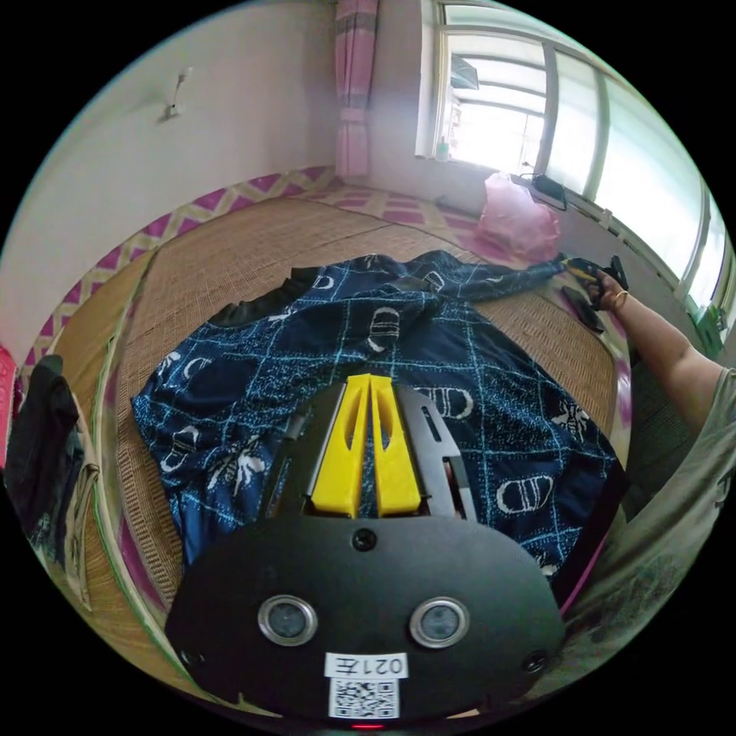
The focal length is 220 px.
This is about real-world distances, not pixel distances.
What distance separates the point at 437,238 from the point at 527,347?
0.57m

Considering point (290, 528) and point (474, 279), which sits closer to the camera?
point (290, 528)

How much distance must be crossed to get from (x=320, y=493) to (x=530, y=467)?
32.3cm

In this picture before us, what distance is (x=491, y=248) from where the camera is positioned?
729 mm

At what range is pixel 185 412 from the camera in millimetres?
271

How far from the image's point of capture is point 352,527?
0.05 m

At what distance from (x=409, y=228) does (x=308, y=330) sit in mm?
709

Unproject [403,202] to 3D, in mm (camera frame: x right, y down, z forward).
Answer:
(203, -1135, 1158)

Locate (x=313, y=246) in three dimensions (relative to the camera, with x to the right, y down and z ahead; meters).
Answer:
(-0.203, -0.438, 0.655)

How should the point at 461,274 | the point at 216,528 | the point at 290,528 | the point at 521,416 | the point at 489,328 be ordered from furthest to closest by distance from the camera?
the point at 461,274 > the point at 489,328 > the point at 521,416 > the point at 216,528 > the point at 290,528

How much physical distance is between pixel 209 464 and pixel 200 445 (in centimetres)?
3.6

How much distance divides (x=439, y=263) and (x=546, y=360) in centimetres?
35.1

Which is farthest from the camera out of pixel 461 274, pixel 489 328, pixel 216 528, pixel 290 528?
pixel 461 274

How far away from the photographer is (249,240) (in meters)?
0.74

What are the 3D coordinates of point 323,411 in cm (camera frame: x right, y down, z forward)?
(-2.2, 1.7, 9.5)

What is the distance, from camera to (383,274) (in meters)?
0.49

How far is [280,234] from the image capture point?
750 millimetres

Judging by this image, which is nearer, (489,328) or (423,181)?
(489,328)

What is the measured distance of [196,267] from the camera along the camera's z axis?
630 mm

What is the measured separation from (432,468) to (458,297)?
1.502ft

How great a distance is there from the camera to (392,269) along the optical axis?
1.642ft

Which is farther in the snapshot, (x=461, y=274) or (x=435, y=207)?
(x=435, y=207)

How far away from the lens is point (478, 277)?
0.51m
